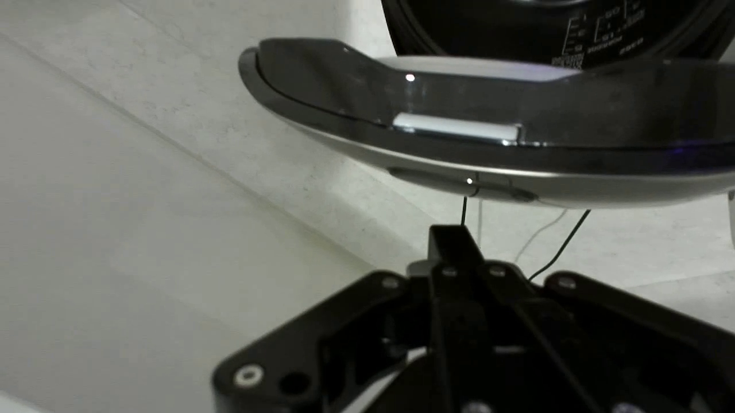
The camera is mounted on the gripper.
Distance of the spot at (482,322) from the lens? Approximately 9.6 cm.
Which sits in front relative to the camera, the spot at (331,260) or the spot at (312,34)? Going with the spot at (312,34).
Give me the range from the camera to the dark inner pot at (499,28). Maybe 37.7 cm.
please estimate depth for the spot at (151,117) Close to 66.9 cm.
I'd like the distance from the camera to the spot at (631,260). Approximately 71.3 cm.
